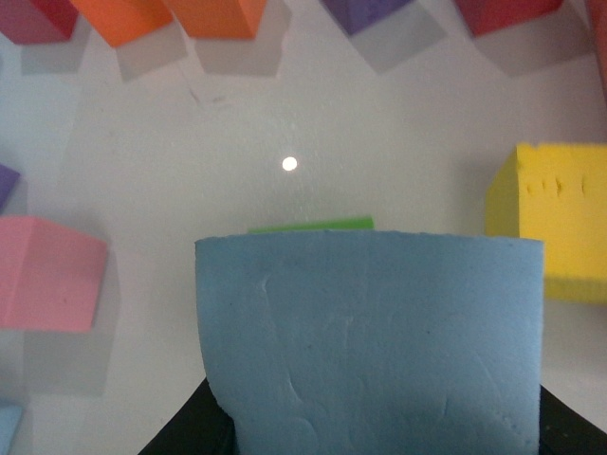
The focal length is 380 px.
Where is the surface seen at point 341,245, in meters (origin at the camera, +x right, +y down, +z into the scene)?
(0.006, 0.002, 0.062)

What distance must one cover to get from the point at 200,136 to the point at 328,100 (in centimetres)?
10.0

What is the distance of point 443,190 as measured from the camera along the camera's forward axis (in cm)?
23.9

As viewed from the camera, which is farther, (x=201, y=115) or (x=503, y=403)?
(x=201, y=115)

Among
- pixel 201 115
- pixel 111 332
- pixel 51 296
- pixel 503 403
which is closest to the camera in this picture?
pixel 503 403

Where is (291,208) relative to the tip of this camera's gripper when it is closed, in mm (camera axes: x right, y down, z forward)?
(-17, -39, 155)

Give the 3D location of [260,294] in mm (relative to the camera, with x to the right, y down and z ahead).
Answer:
(-8, 11, 65)

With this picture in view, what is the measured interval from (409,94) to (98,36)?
0.933 ft

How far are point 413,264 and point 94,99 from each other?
347mm

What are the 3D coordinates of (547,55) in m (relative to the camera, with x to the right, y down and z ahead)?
(0.164, -0.119, 0.252)

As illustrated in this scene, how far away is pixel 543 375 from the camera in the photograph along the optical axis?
20.1 cm

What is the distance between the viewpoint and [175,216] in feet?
0.884

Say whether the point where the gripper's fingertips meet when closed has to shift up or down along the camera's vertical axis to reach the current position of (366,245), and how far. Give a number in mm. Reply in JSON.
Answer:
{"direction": "up", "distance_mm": 20}

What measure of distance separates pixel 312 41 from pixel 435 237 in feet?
0.914

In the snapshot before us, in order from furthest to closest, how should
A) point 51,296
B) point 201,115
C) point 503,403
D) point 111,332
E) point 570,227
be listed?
point 201,115 → point 111,332 → point 51,296 → point 570,227 → point 503,403

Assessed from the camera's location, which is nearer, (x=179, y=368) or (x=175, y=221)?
(x=179, y=368)

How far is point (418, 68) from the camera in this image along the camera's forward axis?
0.884ft

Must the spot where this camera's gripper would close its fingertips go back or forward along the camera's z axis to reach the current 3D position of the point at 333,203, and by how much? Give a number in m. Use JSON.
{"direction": "forward", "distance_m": 0.151}

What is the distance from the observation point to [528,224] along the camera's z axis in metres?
0.161

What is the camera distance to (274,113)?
0.281m

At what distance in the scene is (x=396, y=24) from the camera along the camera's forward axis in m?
0.284

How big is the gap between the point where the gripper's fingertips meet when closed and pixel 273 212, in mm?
163

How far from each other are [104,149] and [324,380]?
30.4cm

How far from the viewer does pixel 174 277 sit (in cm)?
25.7

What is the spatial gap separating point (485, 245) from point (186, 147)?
264 mm

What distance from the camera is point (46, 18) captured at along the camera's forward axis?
1.051 feet

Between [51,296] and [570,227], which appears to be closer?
[570,227]
